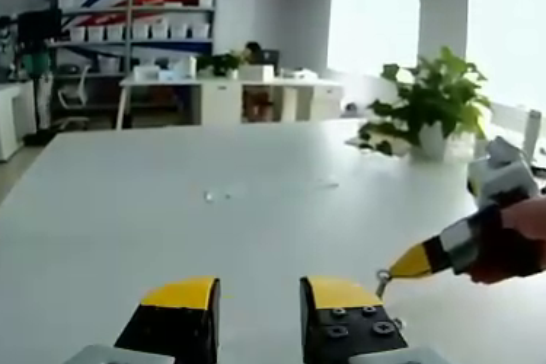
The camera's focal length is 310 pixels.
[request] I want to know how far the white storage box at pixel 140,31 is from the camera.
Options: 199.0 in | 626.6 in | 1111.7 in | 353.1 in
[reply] 199.0 in
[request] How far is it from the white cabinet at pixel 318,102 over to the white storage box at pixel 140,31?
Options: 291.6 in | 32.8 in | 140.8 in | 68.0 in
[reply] 140.8 in
